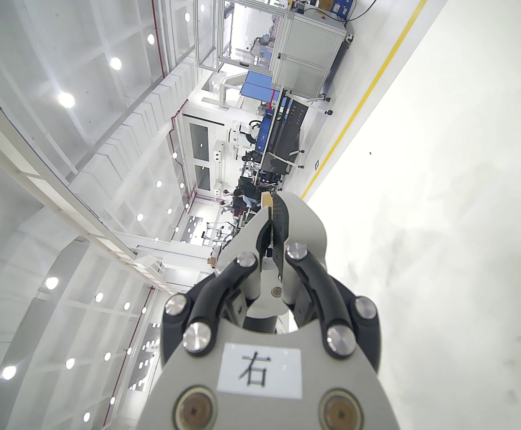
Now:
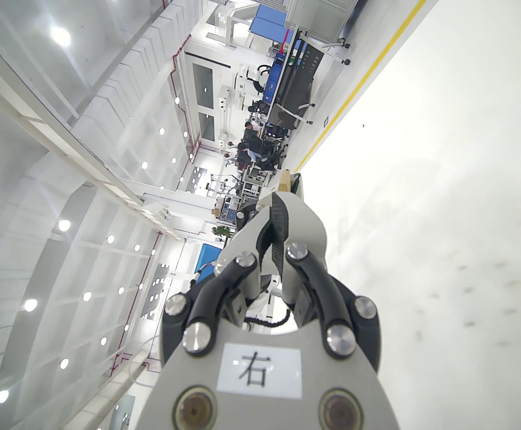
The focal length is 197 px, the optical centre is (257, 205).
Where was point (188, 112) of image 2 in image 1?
[185, 165]
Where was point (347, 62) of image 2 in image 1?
[330, 112]
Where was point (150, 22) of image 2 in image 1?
[151, 89]
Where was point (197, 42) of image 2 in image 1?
[194, 106]
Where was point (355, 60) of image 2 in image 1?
[336, 110]
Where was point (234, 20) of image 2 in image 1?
[226, 86]
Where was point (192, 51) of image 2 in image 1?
[189, 113]
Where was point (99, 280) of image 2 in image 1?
[84, 345]
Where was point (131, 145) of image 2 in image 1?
[128, 198]
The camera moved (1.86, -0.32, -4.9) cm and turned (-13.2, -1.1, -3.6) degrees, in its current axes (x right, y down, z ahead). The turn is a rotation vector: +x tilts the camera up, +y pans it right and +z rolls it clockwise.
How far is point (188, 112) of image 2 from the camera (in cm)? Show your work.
In image 1: (185, 165)
Lens distortion: small
Corrected for the turn = (185, 165) rotated by (13.2, 1.1, 3.6) degrees = (188, 110)
Parallax in y = 110 - 112 = -2 px, too small to triangulate
Estimated depth ~ 596.5 cm
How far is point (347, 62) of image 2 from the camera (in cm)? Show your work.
In image 1: (330, 112)
Lens distortion: too large to triangulate
Estimated depth ~ 209.0 cm
